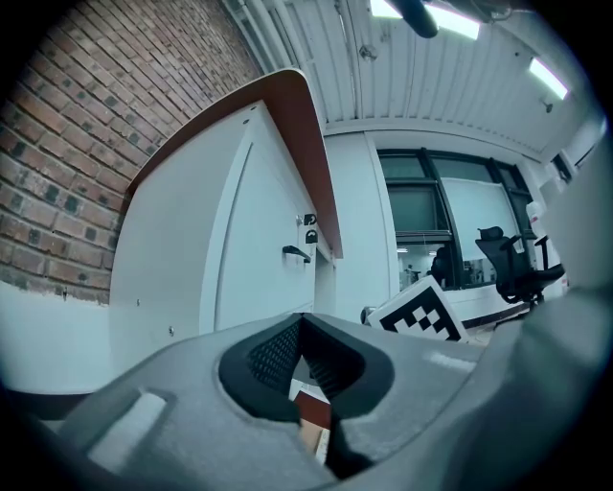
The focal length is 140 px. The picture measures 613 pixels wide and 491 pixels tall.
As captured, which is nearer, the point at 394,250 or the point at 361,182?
the point at 394,250

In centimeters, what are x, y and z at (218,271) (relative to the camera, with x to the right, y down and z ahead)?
(-5.7, 2.0, 9.2)

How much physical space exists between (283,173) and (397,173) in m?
2.446

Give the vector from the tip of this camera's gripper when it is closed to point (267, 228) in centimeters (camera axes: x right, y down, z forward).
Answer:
(-4.5, -7.0, 4.7)

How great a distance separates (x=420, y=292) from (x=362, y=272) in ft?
4.539

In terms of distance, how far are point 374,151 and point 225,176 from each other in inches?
90.71

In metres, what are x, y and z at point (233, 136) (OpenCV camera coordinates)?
(-0.069, -0.108, 0.118)

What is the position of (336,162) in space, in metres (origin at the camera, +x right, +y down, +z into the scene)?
(0.484, -1.118, 1.816)

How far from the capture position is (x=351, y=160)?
69.33 inches

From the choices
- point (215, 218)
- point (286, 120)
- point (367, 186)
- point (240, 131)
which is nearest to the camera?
point (215, 218)

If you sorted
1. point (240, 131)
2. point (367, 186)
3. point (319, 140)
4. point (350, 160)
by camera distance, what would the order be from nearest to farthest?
point (240, 131) → point (319, 140) → point (367, 186) → point (350, 160)

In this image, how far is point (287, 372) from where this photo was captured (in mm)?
75

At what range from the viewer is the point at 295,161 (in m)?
0.247

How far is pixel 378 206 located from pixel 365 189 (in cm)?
27.7

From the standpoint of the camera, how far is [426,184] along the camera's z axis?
63.34 inches

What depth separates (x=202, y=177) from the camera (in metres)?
0.111

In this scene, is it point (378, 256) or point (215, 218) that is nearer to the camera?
point (215, 218)

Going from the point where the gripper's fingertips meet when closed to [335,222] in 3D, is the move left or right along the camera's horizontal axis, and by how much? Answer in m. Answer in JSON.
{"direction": "right", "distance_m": 0.112}

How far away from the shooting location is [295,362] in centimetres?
8.5

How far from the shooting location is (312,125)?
17.5cm

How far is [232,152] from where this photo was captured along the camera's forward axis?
10.8cm

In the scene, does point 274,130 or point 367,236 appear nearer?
point 274,130

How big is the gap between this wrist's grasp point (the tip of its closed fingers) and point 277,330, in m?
0.041

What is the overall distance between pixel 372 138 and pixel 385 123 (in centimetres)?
36.8

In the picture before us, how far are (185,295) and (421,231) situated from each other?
6.943ft

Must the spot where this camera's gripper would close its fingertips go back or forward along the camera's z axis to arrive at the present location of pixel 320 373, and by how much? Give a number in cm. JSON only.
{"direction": "back", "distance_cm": 3.7}

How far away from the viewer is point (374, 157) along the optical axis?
1679mm
